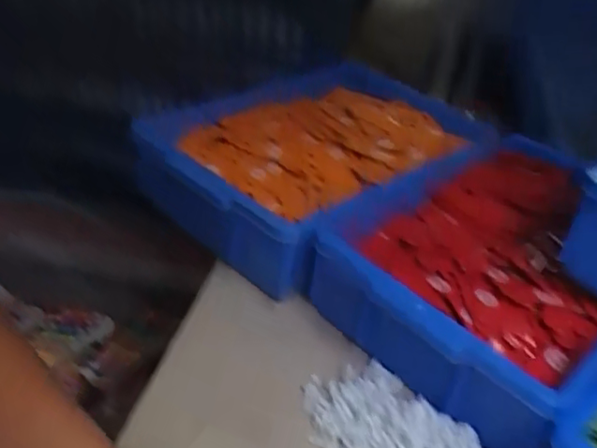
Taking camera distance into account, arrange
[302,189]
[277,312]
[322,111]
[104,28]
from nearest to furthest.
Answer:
[277,312] → [302,189] → [322,111] → [104,28]

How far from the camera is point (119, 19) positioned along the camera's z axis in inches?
42.74

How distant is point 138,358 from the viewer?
44.60 inches

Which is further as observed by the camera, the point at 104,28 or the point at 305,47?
the point at 104,28

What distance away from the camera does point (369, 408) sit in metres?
0.483

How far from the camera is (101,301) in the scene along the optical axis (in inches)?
45.20

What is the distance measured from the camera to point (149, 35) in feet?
3.423

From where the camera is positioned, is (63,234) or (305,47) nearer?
(305,47)

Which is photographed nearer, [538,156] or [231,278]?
[231,278]

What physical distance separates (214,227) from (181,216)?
0.195ft

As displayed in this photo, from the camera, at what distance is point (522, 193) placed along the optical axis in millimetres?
618

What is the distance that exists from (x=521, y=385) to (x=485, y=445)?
0.080 m

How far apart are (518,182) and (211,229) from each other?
1.048ft

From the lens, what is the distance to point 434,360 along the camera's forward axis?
46.5 centimetres

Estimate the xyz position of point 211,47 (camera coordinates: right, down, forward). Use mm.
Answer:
(-142, -287, 986)

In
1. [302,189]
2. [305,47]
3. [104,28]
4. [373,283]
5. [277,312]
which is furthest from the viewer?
[104,28]

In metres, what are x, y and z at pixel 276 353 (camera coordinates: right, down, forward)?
(-0.019, 0.113, 0.527)

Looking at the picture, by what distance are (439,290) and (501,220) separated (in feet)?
0.369

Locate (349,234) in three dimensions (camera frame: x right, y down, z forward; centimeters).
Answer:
(4.7, 1.0, 56.8)

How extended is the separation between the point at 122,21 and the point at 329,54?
42.5cm

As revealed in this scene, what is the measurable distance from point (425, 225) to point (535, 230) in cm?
11.1

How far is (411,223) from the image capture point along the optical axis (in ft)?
1.892

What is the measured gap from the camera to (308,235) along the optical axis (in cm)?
51.1
